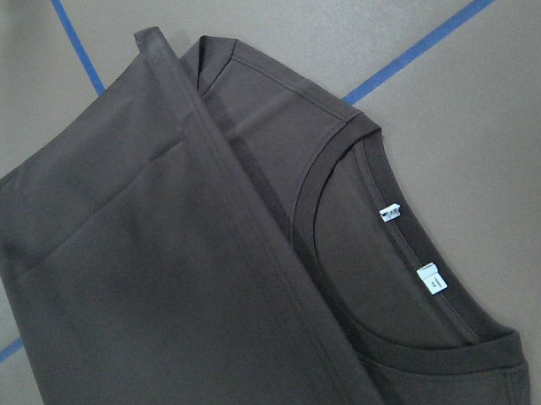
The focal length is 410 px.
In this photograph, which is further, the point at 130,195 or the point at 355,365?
the point at 130,195

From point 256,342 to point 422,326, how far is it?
0.124 metres

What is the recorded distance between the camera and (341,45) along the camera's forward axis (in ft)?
1.103

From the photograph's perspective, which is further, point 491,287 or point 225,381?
point 225,381

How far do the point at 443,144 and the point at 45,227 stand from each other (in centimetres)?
37.6

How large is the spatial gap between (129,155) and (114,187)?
33 mm

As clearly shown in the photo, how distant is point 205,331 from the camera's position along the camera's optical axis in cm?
33.7

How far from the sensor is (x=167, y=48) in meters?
0.395

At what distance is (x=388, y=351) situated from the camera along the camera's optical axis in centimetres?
28.7

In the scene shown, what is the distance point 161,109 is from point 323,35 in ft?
0.530

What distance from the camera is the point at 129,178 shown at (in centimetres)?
38.7

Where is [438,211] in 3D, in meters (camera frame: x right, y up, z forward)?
(0.120, -0.006, 0.292)

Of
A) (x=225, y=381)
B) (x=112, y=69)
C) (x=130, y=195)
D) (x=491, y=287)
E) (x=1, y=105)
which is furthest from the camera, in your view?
(x=1, y=105)

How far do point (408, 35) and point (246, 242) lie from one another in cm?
20.8

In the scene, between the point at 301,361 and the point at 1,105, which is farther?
the point at 1,105

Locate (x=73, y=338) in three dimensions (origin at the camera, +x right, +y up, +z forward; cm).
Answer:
(-18.3, -12.6, 38.0)

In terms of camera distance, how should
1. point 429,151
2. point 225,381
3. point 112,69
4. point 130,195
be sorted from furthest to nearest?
point 112,69
point 130,195
point 225,381
point 429,151

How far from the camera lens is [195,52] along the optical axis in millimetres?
383

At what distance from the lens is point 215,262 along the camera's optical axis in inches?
13.52

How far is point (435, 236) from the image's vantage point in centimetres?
29.1

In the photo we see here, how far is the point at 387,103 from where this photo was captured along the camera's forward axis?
1.037 feet

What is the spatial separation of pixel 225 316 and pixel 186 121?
0.177 meters

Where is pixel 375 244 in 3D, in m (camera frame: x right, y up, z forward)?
(0.077, -0.031, 0.302)
